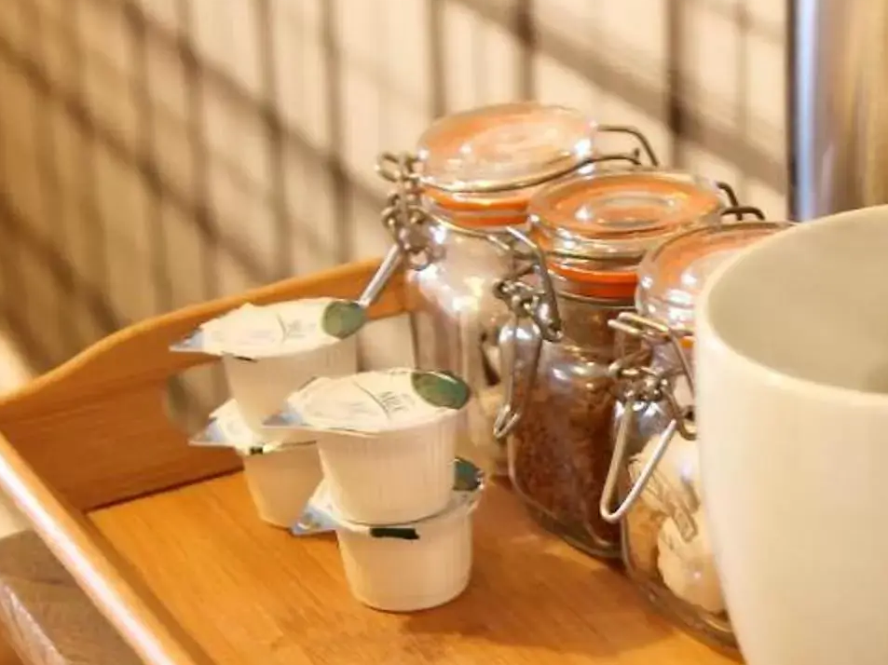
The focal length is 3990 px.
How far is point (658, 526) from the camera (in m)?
0.845
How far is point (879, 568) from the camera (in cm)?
71.2
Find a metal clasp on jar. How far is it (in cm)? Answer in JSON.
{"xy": [637, 401], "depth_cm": 85.3}
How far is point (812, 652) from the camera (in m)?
0.731
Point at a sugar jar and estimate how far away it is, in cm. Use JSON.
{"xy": [671, 432], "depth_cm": 84.3}
